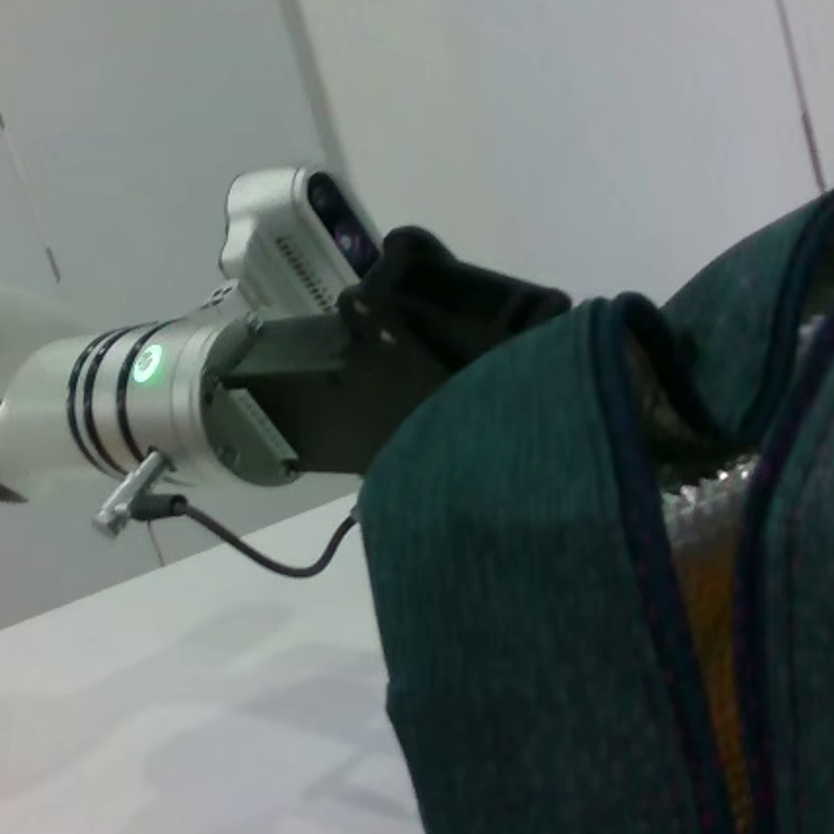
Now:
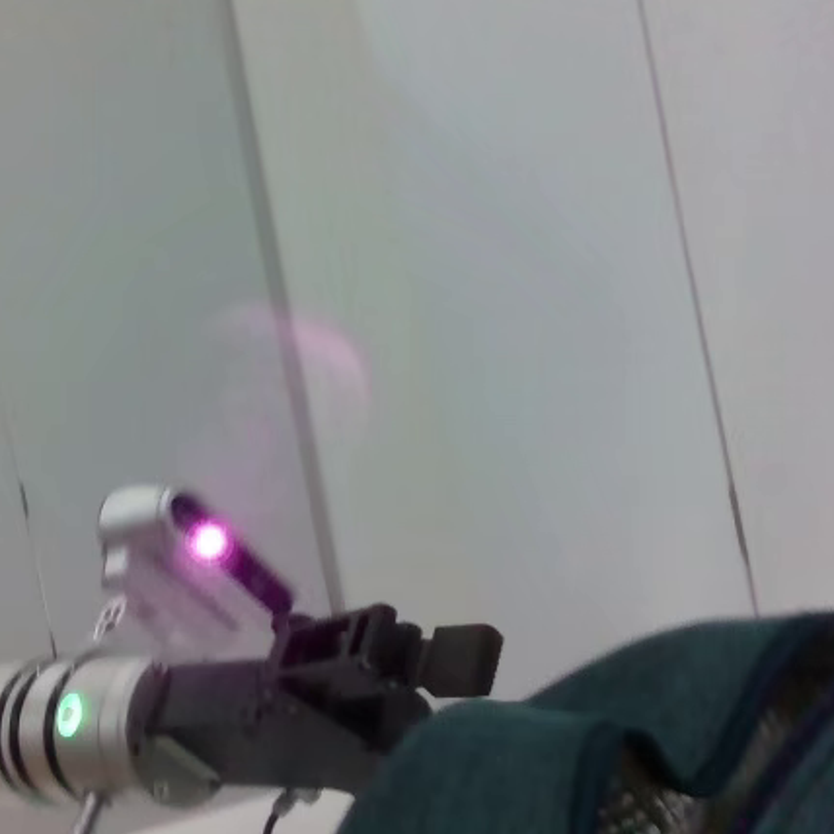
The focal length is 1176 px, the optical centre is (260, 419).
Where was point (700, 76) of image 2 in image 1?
out of view
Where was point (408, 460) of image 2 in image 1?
[441, 149]
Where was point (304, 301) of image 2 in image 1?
out of view
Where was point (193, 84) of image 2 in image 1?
out of view
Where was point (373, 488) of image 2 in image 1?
[407, 188]
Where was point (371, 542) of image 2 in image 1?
hidden
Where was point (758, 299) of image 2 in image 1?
out of view
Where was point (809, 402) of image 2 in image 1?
out of view
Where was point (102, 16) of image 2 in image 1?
out of view
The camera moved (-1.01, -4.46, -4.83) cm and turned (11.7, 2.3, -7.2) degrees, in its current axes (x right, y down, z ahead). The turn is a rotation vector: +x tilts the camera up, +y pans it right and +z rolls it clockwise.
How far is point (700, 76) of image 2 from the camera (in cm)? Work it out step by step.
Same point in image 1: out of view, so can't triangulate
Depth by eye: about 70.1 cm
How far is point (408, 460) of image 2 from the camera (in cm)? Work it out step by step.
Same point in image 1: (441, 149)
Lens distortion: small
Corrected for the turn = (441, 149) rotated by (-11.7, -2.3, 7.2) degrees = (406, 415)
Shift in y = 415 - 460 = -45 px
Pixels from centre = 415 - 419 = -4 px
Depth = (focal length * move down - pixels from centre * move ahead) / shift = (1176 * (-4.46) - (-4) * (-4.83)) / (-45) = (-5244.96 - 19.32) / (-45) = -5264.28 / (-45) = 117.0 cm
